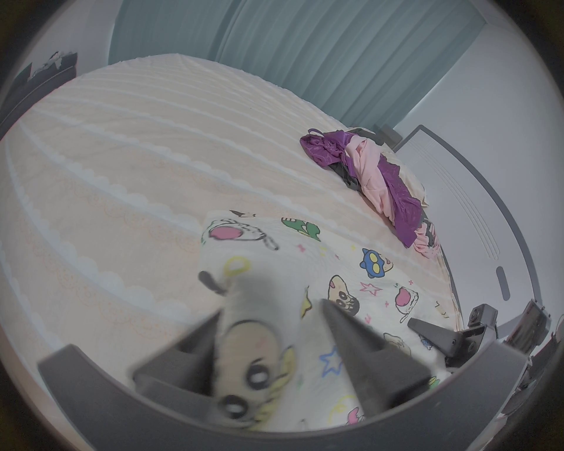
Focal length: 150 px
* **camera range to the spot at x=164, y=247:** 4 in
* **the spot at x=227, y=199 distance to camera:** 7 in
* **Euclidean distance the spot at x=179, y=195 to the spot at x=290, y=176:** 7 in
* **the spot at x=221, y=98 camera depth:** 12 in
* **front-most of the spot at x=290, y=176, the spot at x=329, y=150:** the spot at x=290, y=176
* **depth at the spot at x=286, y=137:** 13 in
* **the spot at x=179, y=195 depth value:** 6 in
